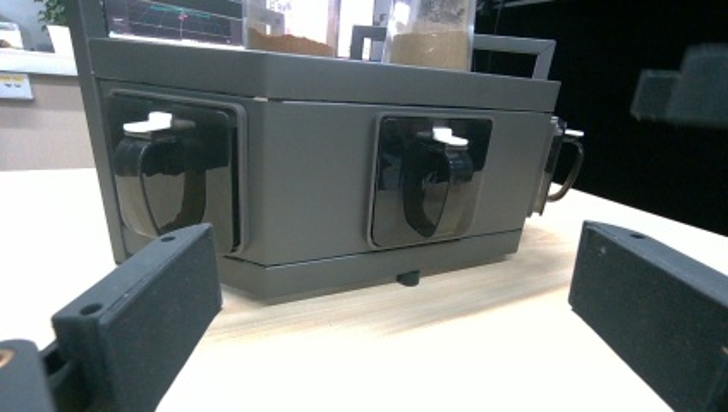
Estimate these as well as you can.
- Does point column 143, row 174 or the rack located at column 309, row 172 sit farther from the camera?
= rack located at column 309, row 172
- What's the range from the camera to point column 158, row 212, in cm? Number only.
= 15.7
